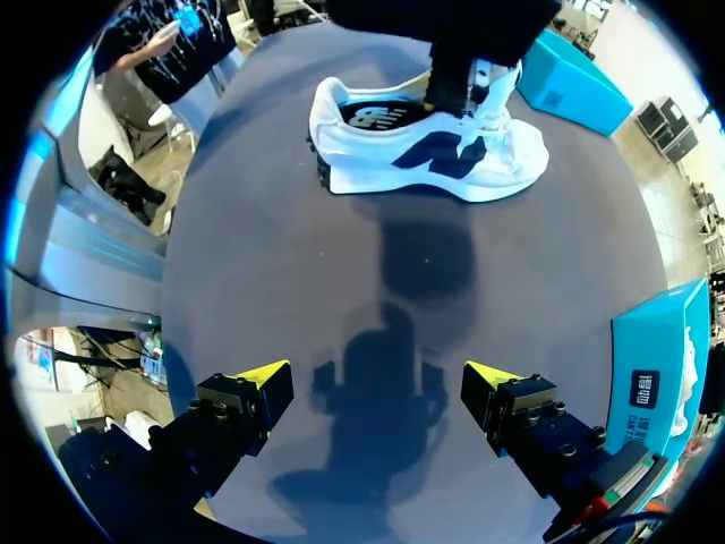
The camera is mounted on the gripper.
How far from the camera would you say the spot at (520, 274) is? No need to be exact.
0.24 meters
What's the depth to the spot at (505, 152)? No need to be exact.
0.21 meters
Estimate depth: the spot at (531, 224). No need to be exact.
0.25 meters
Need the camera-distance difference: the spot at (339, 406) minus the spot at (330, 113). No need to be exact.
0.04 meters
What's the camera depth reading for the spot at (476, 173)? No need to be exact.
0.22 meters
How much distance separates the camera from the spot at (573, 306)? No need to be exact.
0.23 meters
